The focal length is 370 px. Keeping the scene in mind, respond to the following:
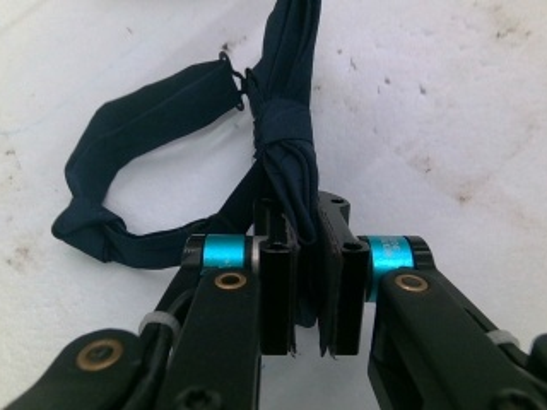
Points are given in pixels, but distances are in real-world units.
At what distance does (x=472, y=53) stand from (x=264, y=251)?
0.413ft

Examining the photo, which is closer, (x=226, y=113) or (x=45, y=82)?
(x=226, y=113)

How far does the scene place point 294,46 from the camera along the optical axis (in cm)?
11.1

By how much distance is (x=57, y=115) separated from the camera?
0.578 feet

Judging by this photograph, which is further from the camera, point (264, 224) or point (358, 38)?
point (358, 38)

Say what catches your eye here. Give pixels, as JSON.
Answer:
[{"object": "dark blue bow tie", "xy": [276, 128]}]

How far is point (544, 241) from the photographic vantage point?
0.119 m

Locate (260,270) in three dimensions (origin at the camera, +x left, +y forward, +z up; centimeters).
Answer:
(0.3, 8.1, -1.4)

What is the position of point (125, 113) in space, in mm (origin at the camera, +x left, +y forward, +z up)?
(59, 146, 37)

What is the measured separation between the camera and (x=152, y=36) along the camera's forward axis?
184 mm

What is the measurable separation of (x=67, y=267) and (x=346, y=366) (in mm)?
112

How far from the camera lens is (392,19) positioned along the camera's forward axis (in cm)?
16.1

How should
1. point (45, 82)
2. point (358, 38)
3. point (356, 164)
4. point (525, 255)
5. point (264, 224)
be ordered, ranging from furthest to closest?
point (45, 82), point (358, 38), point (356, 164), point (525, 255), point (264, 224)

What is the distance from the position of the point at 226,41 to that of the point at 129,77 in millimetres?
50

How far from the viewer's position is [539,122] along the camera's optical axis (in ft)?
0.436

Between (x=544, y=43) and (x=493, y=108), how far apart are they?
0.116 ft

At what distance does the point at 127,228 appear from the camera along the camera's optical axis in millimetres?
147

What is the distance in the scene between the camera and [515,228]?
0.122 metres
